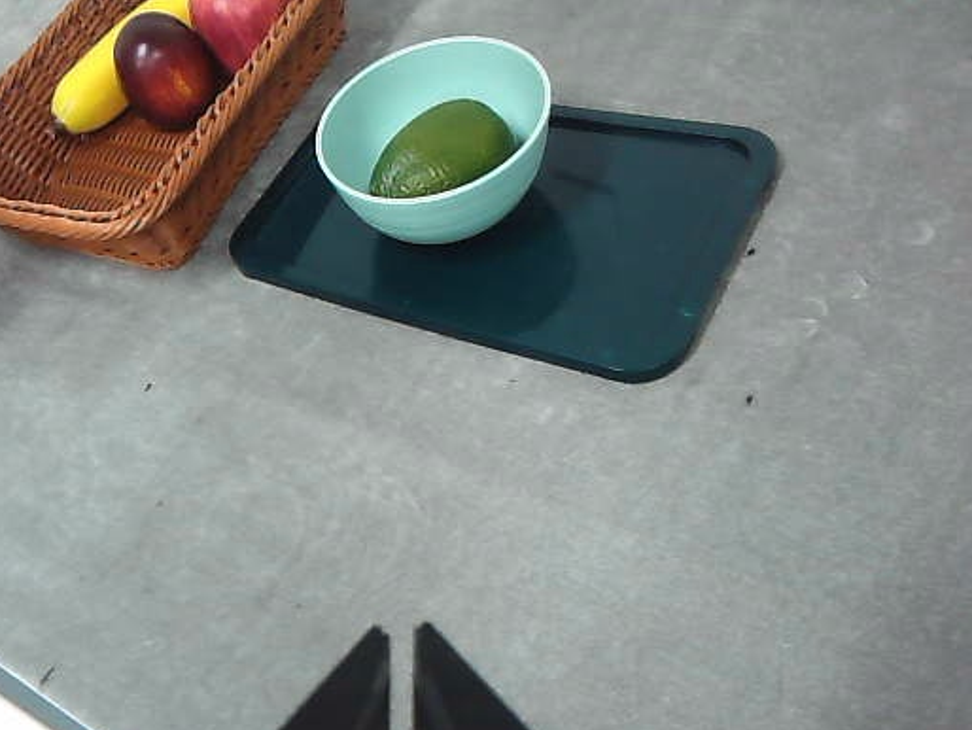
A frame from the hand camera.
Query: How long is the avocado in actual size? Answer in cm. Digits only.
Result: 7.4
